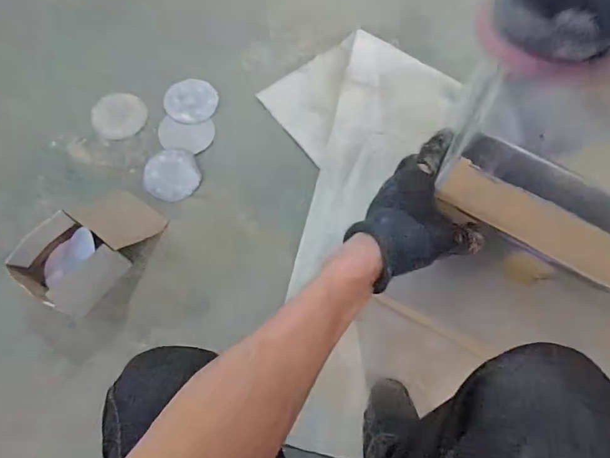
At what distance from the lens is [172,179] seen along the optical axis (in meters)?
0.841

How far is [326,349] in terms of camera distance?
0.313m

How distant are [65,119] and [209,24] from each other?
1.252 ft

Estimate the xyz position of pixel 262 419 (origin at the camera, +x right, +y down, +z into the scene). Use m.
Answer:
(-0.028, 0.123, 0.264)

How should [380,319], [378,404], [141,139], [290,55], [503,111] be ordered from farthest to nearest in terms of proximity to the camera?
1. [290,55]
2. [141,139]
3. [380,319]
4. [378,404]
5. [503,111]

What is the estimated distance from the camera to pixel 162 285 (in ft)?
2.610

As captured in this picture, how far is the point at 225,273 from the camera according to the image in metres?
0.888

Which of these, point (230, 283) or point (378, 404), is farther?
point (230, 283)

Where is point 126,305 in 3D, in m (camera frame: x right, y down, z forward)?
(-0.326, 0.139, 0.749)

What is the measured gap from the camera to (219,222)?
2.878ft

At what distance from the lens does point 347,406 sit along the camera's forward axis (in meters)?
0.718

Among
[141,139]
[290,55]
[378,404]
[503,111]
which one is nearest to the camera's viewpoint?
[503,111]

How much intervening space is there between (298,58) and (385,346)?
0.750 m

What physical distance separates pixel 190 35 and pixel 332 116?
1.217ft

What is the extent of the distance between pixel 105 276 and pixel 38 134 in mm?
365

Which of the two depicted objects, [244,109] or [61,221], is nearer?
[61,221]

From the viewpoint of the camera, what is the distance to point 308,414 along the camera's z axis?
27.75 inches

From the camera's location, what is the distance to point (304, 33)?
1.069m

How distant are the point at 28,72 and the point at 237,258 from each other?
0.567 m

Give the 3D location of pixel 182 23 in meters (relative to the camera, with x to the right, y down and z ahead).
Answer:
(-0.274, -0.459, 0.918)

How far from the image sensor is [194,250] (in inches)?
33.16

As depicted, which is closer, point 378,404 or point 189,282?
point 378,404

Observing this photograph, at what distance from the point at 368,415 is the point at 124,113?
0.845 meters
